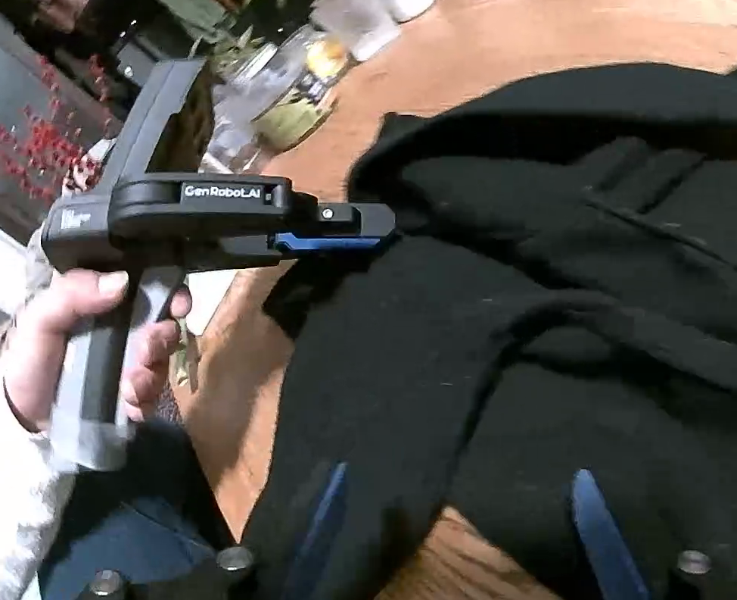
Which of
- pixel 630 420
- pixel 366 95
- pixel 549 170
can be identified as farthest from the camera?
pixel 366 95

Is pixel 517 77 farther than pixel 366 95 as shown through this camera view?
No

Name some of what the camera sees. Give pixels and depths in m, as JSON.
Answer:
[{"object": "black garment", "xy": [716, 301], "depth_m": 0.146}]

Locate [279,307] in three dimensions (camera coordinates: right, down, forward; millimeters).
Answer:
(-66, 5, 340)

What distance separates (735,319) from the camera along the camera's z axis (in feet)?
0.453

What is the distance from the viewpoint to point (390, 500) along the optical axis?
0.206 metres

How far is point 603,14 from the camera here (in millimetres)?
330

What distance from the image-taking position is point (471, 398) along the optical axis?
20.7 cm

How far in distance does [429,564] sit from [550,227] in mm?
166

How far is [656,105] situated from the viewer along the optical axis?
0.607ft

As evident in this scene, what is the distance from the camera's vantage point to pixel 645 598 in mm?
62

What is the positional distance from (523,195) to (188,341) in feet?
1.245

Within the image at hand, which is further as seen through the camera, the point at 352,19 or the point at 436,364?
the point at 352,19

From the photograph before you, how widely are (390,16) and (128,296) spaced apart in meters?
0.579

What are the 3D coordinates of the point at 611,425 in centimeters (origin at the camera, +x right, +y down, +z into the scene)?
(9.6, 5.0, 16.3)

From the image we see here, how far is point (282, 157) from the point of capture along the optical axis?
1.972 feet

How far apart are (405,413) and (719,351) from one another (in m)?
0.147

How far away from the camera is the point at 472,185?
238mm
